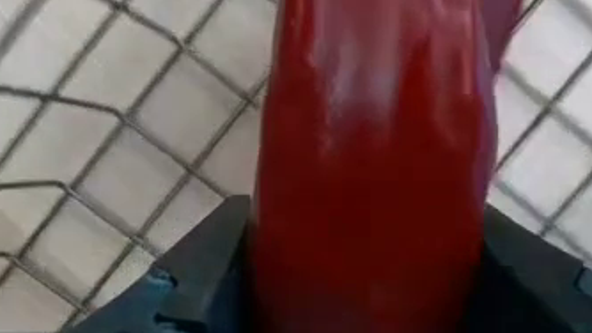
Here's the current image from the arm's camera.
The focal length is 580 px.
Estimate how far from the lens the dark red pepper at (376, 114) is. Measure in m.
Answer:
0.076
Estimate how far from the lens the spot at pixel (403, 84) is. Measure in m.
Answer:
0.075
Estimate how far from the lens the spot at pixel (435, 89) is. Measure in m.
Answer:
0.076
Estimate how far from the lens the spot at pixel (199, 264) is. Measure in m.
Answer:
0.078
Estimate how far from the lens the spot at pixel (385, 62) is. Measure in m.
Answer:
0.075
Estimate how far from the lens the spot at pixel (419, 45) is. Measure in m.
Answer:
0.074
